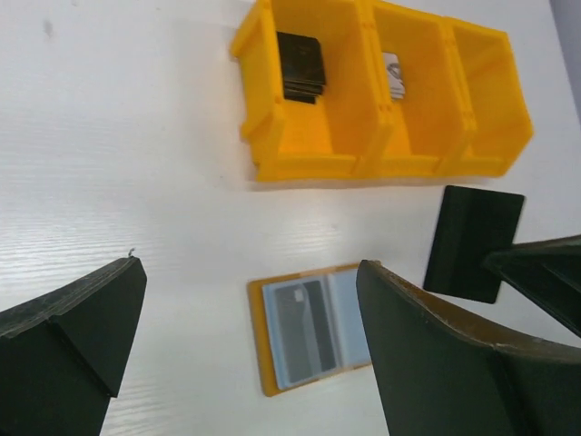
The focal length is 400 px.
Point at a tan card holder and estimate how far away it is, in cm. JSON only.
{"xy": [259, 336], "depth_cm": 35.7}
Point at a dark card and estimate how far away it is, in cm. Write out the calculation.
Pixel: (300, 65)
Edges: (298, 35), (304, 81)
Size in pixels = sqrt((304 - 298)^2 + (81 - 35)^2) = 46 px
Physical size ≈ 5.2 cm
Distance from the camera = focal length * physical size / size in pixels = 400 * 5.2 / 46 = 45.2 cm
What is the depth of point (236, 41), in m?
0.389
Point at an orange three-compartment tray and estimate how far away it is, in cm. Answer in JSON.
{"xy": [298, 168], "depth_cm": 37.2}
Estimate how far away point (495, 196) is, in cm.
27.7
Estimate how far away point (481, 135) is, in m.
0.513
